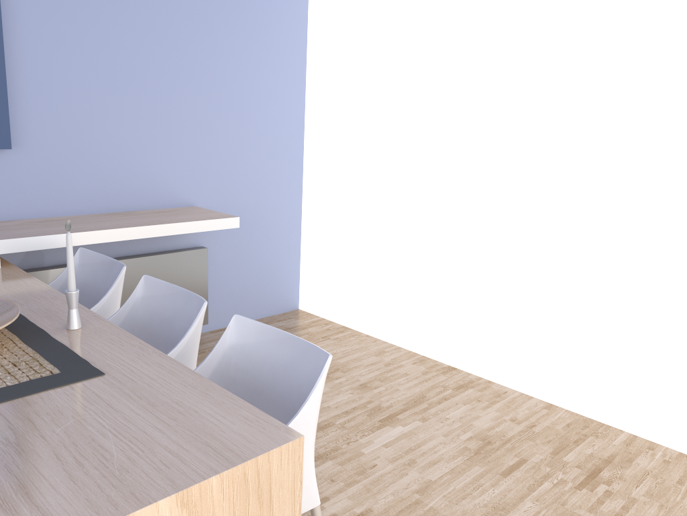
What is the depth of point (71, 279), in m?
1.83
